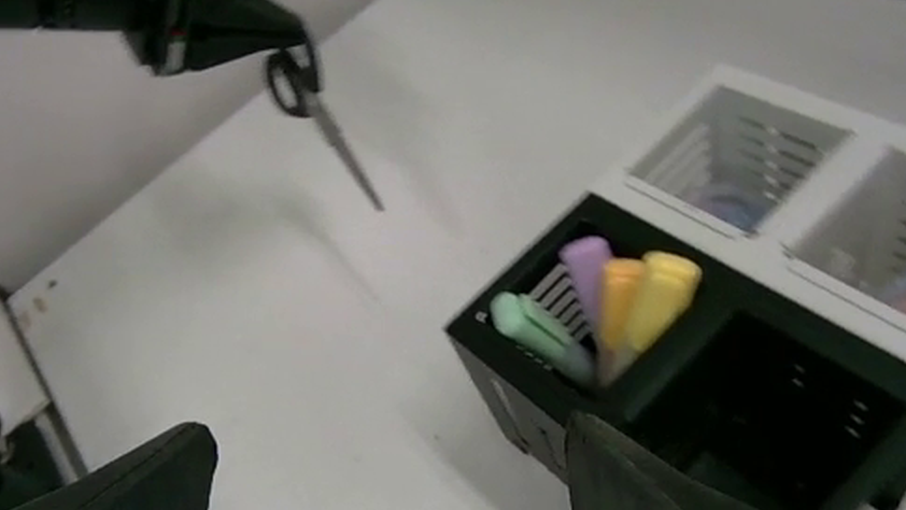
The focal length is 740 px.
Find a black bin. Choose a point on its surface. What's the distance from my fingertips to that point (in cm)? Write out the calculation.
Where the fingertips would meet: at (388, 435), depth ≈ 14.9 cm
Black bin: at (757, 398), depth ≈ 36.3 cm
Ahead = object depth − fingertip depth = 36.3 − 14.9 = 21.4 cm
Right of the fingertips ≈ 17.5 cm
Down from the fingertips ≈ 1.0 cm
Straight-line distance = √(ahead² + right² + down²) = √(21.4² + 17.5² + 1.0²) = 27.7 cm
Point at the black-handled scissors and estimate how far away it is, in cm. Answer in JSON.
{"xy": [292, 68], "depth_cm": 49.8}
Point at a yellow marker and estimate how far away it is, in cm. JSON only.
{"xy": [621, 273], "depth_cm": 34.8}
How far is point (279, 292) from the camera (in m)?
0.609
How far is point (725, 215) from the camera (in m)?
0.416
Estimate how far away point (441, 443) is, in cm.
48.3
